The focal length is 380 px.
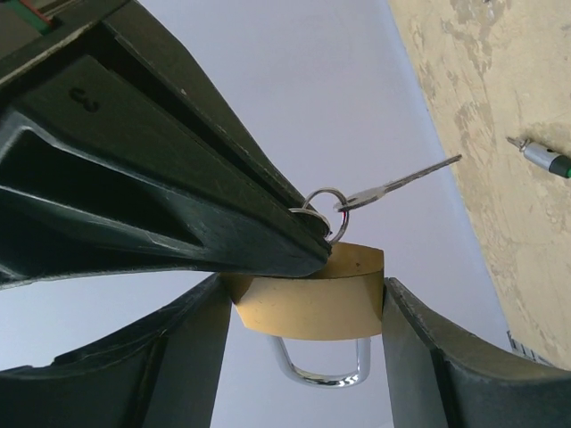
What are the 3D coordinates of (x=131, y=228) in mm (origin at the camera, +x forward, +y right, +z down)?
(102, -39, 4)

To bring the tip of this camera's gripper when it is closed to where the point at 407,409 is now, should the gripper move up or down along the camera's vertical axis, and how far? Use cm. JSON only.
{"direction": "down", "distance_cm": 2.3}

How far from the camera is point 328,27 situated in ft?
2.246

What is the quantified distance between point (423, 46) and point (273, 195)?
590 mm

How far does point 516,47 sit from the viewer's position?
397mm

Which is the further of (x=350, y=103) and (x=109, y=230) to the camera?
(x=350, y=103)

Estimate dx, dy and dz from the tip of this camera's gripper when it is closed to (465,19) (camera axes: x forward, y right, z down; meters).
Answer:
(0.314, 0.219, -0.272)

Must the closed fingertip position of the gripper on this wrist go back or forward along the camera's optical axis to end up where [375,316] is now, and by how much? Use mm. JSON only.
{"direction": "back", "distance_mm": 19}

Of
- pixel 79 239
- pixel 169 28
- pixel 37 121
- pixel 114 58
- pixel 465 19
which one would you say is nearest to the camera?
pixel 37 121

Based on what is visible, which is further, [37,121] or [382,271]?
[382,271]

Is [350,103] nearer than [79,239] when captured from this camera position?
No

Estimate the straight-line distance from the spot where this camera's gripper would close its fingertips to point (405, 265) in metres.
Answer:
0.616

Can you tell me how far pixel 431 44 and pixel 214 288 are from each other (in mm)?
577

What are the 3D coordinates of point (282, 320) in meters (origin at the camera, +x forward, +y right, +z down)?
(0.133, -0.001, 0.037)

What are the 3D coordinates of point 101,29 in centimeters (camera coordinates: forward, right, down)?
(8.5, -3.9, -3.9)

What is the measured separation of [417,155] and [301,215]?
2.145 ft

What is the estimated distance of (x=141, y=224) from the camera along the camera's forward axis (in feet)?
0.326

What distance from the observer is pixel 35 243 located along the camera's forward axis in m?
0.111

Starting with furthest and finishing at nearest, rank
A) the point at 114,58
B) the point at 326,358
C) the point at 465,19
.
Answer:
the point at 326,358
the point at 465,19
the point at 114,58

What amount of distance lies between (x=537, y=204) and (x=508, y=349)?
1.370 feet

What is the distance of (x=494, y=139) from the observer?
19.84 inches

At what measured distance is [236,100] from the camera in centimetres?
68.4

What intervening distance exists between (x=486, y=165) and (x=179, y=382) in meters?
0.572

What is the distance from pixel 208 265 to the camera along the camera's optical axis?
115mm

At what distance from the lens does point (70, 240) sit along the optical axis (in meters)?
0.113

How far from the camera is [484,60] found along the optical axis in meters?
0.456

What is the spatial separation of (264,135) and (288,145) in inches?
1.82
